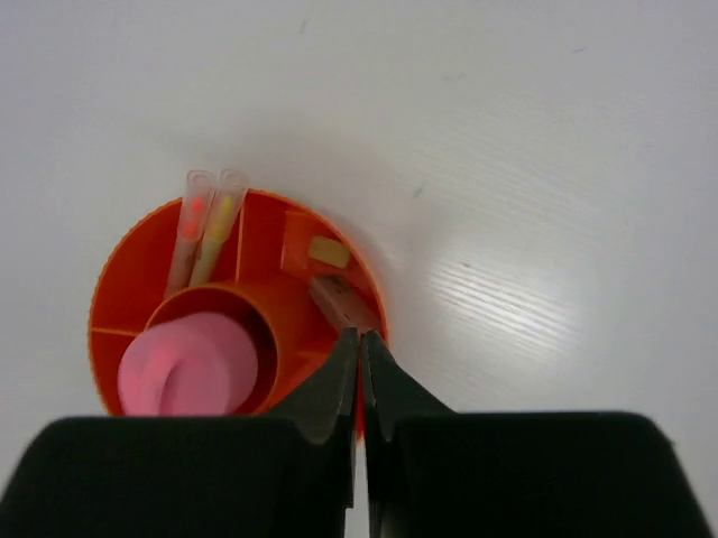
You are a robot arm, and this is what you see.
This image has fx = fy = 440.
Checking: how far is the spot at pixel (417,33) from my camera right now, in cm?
28.4 centimetres.
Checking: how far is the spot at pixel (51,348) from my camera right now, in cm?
31.8 centimetres.
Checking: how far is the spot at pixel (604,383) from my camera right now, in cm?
28.1 centimetres.
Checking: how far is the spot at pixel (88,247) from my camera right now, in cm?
31.2 centimetres.
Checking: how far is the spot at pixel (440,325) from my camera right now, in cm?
29.0 centimetres.
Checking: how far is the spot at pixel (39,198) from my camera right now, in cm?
31.5 centimetres.
